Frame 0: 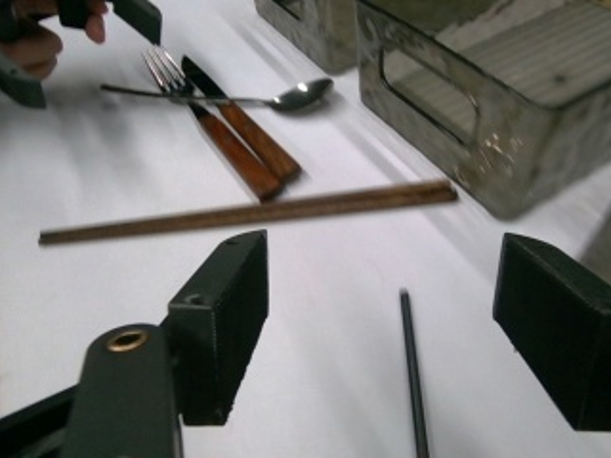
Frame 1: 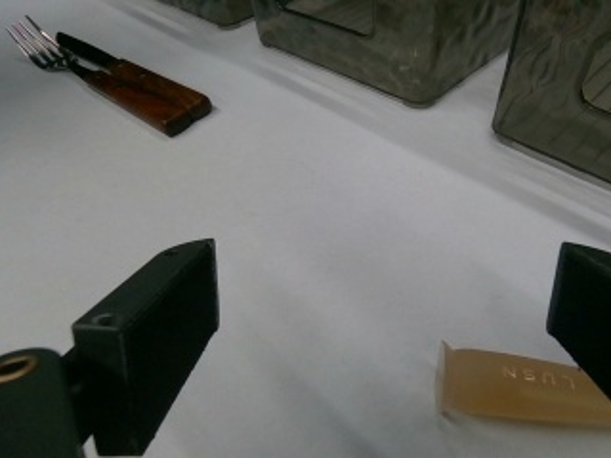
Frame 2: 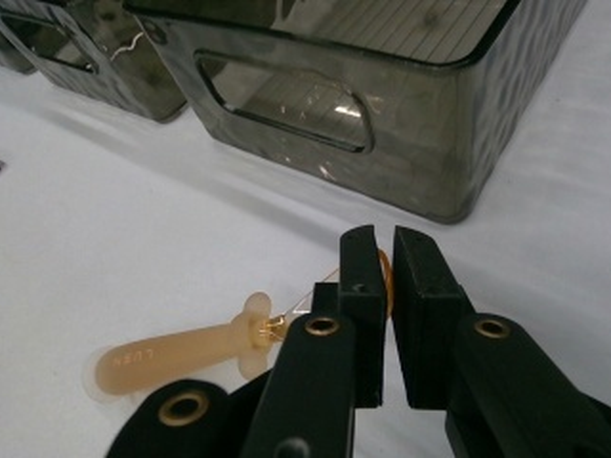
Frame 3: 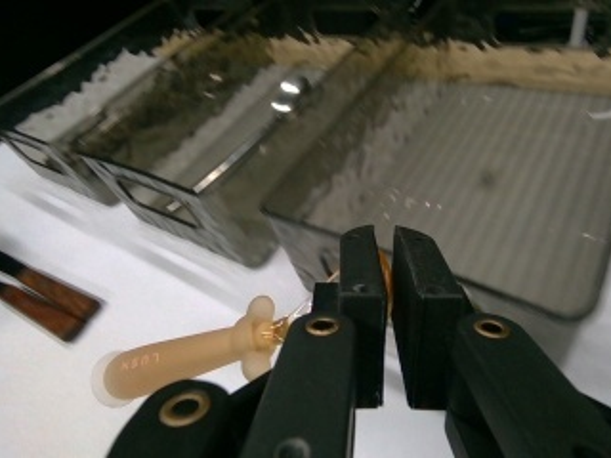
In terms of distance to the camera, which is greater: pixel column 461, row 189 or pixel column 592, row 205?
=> Pixel column 461, row 189.
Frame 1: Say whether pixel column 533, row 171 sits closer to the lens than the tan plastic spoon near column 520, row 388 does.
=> No.
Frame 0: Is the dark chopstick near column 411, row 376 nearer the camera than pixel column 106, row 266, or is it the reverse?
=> The dark chopstick near column 411, row 376.
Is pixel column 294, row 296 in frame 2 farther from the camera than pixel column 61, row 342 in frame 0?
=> No.
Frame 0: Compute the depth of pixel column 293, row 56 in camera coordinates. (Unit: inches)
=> 14.0 inches.
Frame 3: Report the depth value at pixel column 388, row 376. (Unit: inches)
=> 8.5 inches.
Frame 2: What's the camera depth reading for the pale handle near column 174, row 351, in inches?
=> 6.1 inches.
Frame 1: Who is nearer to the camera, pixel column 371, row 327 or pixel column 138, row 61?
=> Pixel column 371, row 327.
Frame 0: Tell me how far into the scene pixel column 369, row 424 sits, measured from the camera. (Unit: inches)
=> 6.7 inches.
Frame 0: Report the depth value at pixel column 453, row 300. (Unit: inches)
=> 7.8 inches.
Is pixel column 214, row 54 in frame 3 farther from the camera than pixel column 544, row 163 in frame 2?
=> Yes.
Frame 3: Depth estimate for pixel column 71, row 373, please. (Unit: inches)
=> 11.2 inches.
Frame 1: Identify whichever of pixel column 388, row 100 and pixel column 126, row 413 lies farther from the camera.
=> Pixel column 388, row 100.
